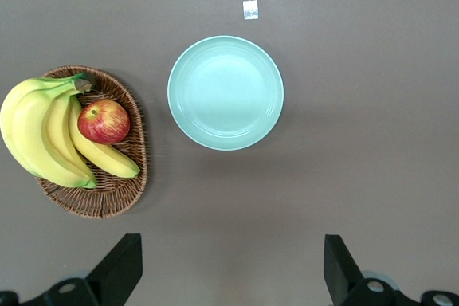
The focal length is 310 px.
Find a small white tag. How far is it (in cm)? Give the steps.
Pixel: (251, 9)
Edges: (250, 0), (251, 19)
Span in pixels = √((251 - 250)² + (19 - 0)²) = 19 px
Real span ≈ 3.1 cm
Depth = focal length × real span / span in pixels = 310 × 3.1 / 19 = 50.6 cm
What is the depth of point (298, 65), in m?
0.54
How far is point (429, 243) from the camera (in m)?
0.62
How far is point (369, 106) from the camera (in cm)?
55.5
